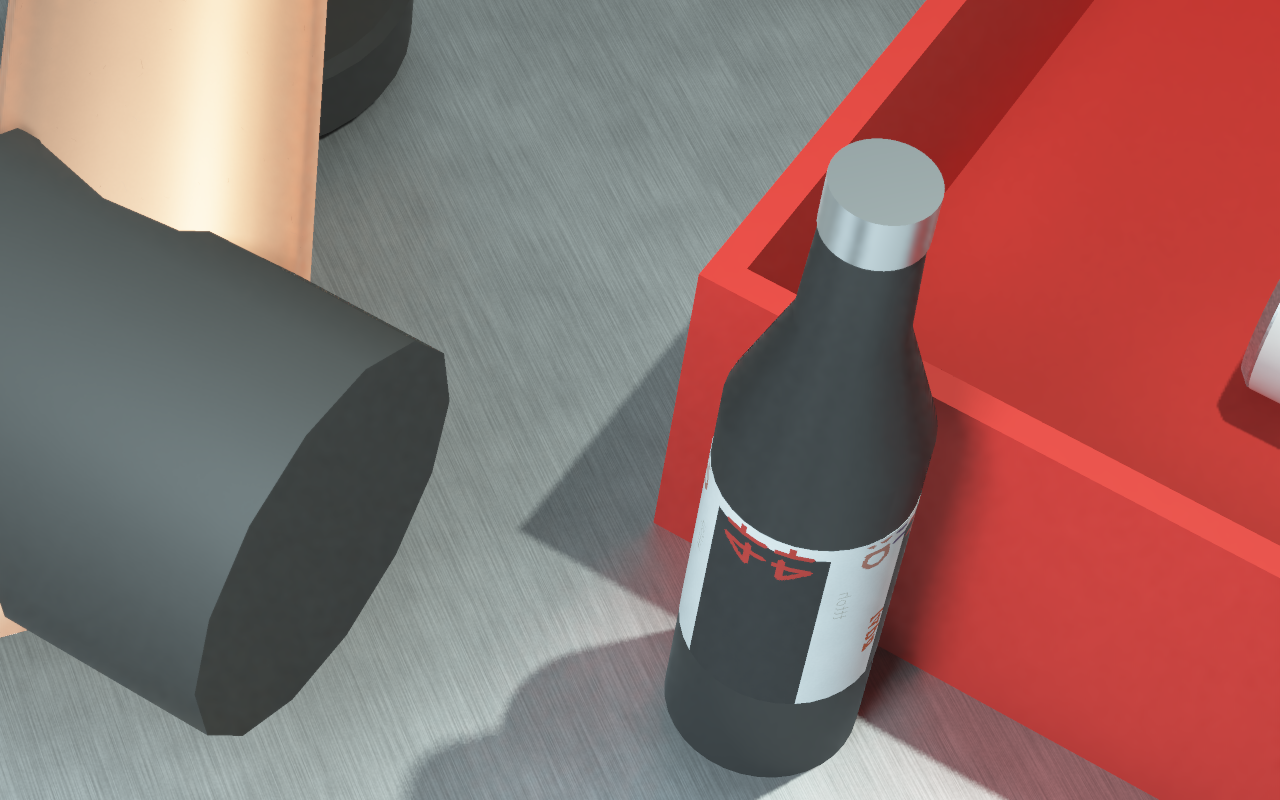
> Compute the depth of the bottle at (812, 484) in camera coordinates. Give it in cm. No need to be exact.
about 85 centimeters
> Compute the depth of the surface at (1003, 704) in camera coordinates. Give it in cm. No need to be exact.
about 98 centimeters
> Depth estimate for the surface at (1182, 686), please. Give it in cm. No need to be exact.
about 93 centimeters
